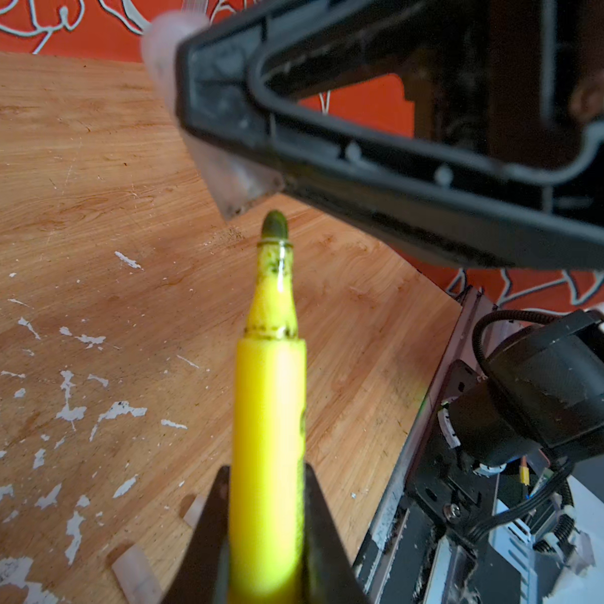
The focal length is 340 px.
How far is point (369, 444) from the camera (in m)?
0.30
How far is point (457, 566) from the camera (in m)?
0.26
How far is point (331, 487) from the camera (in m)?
0.26
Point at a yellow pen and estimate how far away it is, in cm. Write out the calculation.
Pixel: (271, 349)
Endpoints: (234, 406), (304, 408)
Span in the image = sqrt((304 - 234)^2 + (408 - 406)^2) = 70 px
True span ≈ 1.3 cm
Distance = focal length * true span / span in the image = 340 * 1.3 / 70 = 6.3 cm
